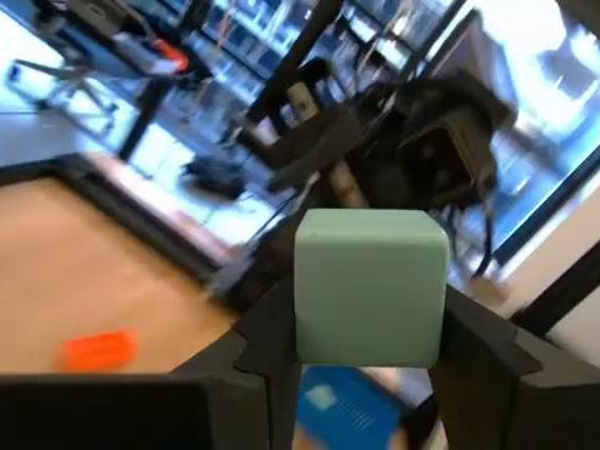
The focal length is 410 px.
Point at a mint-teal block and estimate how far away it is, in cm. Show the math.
Pixel: (371, 251)
Edge pixels: (295, 286), (443, 289)
Span in pixels = √((443 − 295)² + (289 − 286)²) = 148 px
Physical span ≈ 3.0 cm
Distance = focal length × physical span / span in pixels = 410 × 3.0 / 148 = 8.3 cm
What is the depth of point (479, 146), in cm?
31.9
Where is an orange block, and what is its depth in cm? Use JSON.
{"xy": [101, 351], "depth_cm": 42.2}
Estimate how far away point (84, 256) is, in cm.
54.3
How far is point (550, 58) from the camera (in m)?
3.019
